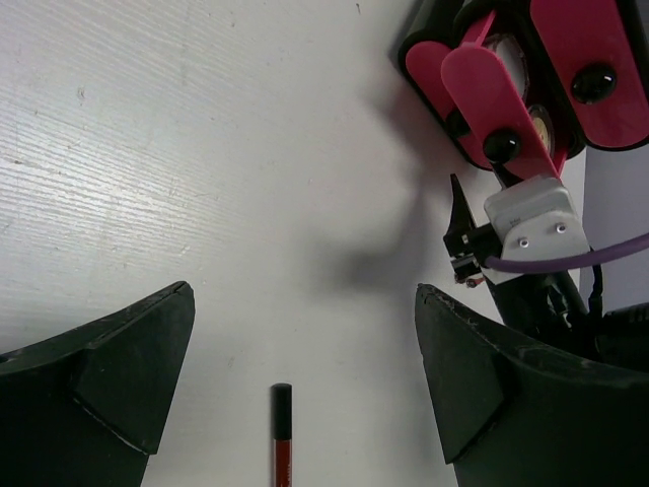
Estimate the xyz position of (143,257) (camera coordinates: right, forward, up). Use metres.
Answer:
(-0.106, 0.242, -0.006)

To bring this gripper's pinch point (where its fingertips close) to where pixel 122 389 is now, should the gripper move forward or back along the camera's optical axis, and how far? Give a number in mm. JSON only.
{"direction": "back", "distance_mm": 53}

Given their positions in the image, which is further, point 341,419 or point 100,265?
point 341,419

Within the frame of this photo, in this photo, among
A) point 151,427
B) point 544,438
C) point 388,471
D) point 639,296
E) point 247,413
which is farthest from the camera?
point 639,296

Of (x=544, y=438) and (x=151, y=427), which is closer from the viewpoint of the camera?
(x=544, y=438)

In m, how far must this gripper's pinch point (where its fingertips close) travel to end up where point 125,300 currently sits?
0.139

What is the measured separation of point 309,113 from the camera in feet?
1.071

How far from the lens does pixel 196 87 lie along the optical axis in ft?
0.871

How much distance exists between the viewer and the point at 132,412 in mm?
102

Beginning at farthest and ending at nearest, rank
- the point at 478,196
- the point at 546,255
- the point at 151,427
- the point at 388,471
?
the point at 478,196, the point at 388,471, the point at 546,255, the point at 151,427

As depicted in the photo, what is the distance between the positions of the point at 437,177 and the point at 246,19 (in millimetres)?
251

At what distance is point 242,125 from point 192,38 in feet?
0.211

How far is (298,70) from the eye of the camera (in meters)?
0.320

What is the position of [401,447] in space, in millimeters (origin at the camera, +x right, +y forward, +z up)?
(82, 386, -196)

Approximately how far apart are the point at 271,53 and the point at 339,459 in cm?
33.4

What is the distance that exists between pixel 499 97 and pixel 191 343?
0.290 metres

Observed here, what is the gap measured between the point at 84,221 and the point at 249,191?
110 millimetres

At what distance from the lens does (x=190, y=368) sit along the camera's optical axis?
0.258m

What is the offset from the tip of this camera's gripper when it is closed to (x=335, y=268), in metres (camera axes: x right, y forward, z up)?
(0.021, 0.190, -0.001)

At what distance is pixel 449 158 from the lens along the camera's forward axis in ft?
1.485

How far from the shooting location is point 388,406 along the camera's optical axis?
37.7 centimetres

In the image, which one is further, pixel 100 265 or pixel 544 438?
pixel 100 265

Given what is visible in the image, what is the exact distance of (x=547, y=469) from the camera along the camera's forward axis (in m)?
0.067

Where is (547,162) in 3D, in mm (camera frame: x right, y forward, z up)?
(191, 328, 70)

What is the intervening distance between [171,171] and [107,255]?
0.213 feet

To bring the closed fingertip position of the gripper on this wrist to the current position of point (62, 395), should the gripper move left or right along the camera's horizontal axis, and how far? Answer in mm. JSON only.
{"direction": "left", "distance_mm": 43}

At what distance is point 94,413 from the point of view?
0.279 feet
